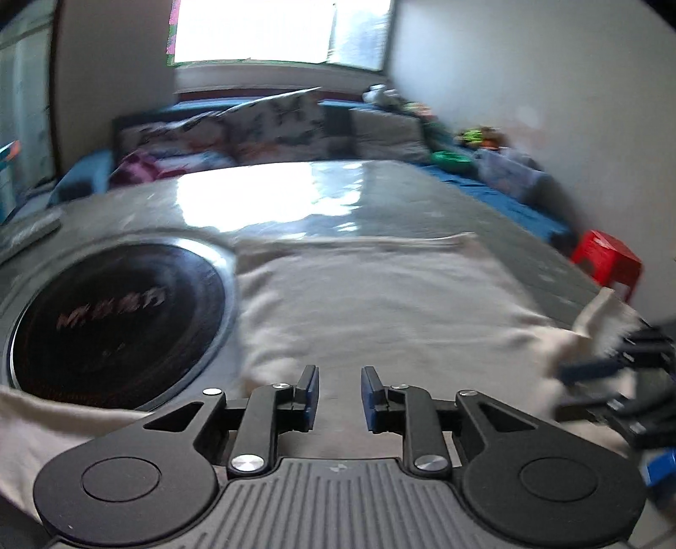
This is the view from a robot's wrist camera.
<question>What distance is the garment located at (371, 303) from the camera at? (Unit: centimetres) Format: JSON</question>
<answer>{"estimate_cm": 26.4}</answer>
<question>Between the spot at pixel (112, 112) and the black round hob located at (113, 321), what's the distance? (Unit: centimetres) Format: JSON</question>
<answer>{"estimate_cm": 189.3}</answer>
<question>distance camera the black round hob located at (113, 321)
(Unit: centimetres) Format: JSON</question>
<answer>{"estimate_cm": 21.9}</answer>
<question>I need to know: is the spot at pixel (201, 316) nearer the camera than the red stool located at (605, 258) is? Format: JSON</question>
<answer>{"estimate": true}</answer>
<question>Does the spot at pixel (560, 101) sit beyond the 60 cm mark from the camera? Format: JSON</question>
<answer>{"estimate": true}</answer>
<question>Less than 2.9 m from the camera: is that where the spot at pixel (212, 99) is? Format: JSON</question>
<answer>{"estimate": true}</answer>
